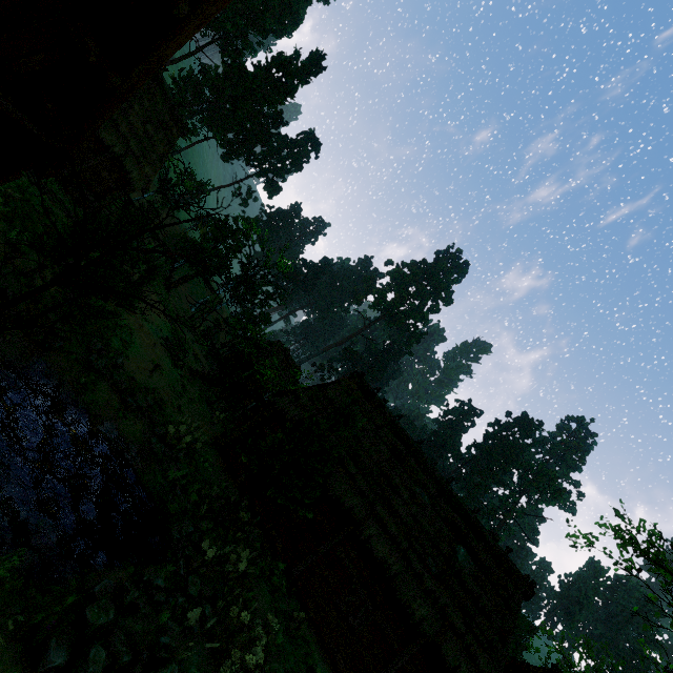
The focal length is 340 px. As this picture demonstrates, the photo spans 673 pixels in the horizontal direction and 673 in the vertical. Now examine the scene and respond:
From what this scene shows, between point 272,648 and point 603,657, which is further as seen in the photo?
point 603,657

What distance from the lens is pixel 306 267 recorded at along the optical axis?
71.2 meters

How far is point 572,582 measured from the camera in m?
74.6

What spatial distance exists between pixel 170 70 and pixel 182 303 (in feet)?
250

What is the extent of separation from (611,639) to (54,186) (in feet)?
376

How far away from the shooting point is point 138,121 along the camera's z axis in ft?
60.8

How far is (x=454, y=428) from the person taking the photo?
73.9m

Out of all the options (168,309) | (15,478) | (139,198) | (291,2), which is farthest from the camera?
(291,2)

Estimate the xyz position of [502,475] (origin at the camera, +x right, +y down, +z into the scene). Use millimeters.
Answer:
(33869, 28493, 68812)

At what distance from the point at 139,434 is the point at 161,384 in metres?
3.32

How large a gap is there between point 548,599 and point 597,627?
14446 millimetres

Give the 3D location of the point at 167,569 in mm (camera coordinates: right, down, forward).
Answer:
(-4032, 5565, 8039)

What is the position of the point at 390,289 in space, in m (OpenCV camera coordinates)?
(11.92, -10.30, 74.06)

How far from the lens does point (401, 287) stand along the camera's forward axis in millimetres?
71625

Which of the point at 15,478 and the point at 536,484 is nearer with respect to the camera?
the point at 15,478

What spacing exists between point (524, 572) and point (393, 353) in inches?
2359

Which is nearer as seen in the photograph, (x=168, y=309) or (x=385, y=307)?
(x=168, y=309)

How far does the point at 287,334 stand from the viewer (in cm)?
7938

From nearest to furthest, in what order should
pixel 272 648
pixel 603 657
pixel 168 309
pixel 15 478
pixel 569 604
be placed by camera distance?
pixel 15 478, pixel 272 648, pixel 168 309, pixel 603 657, pixel 569 604

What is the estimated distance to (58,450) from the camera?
324 inches

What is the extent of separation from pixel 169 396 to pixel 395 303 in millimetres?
57008

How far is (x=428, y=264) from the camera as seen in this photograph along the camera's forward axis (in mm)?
76750

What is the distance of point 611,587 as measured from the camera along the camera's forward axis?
260ft
